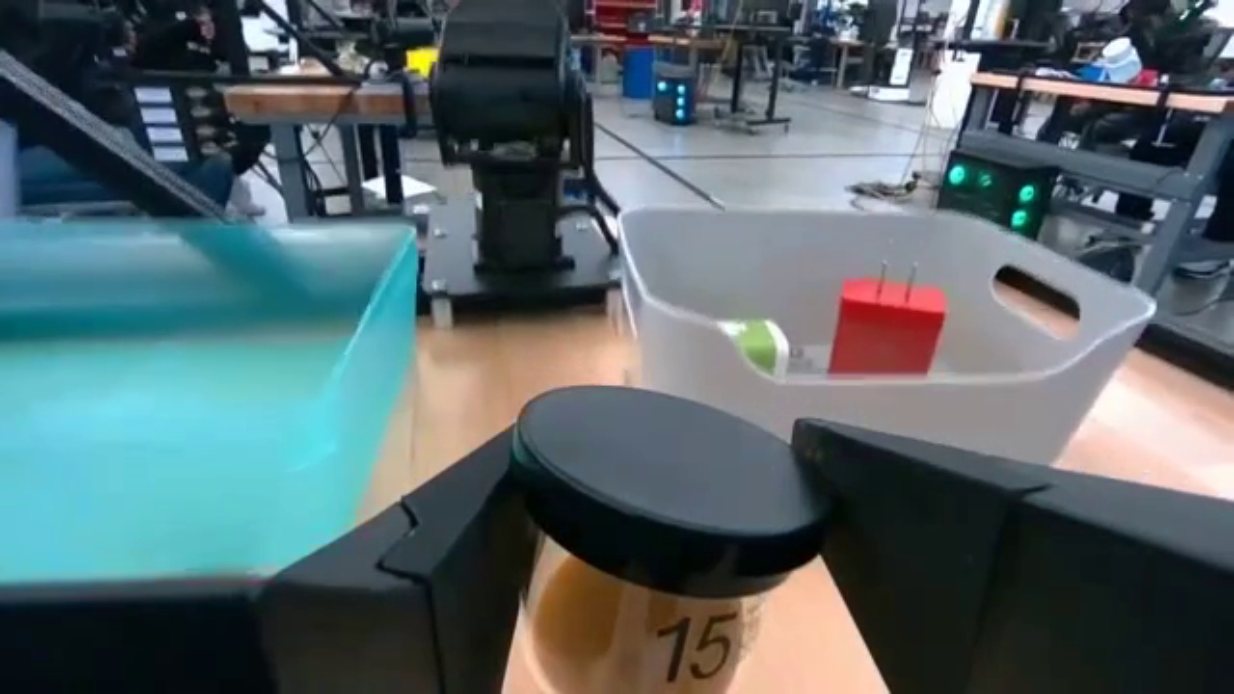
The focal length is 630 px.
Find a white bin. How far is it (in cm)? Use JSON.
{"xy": [1080, 367], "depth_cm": 23.0}
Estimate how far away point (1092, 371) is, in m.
0.233
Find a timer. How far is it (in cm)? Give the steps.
Location: (664, 480)
Edge pixels: (538, 539), (822, 539)
Apparent size = 822 − 538 = 284 px
Actual size ≈ 3.6 cm
Depth = focal length × actual size ÷ apparent size = 630 × 3.6 ÷ 284 = 8.0 cm
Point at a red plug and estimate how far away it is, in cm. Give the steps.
Location: (887, 322)
Edge pixels: (838, 322), (939, 336)
Apparent size = √((939 − 838)² + (336 − 322)²) = 102 px
Actual size ≈ 4.5 cm
Depth = focal length × actual size ÷ apparent size = 630 × 4.5 ÷ 102 = 27.8 cm
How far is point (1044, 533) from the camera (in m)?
0.054
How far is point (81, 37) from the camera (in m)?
1.295
